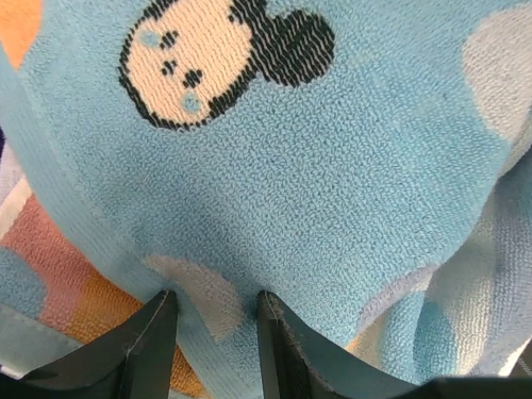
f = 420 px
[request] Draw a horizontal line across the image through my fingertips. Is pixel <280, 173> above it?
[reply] yes
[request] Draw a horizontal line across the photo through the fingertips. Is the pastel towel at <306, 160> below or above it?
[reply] above
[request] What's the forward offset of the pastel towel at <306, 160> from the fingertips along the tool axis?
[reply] 2.3 centimetres
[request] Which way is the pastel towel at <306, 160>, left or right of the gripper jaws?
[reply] right
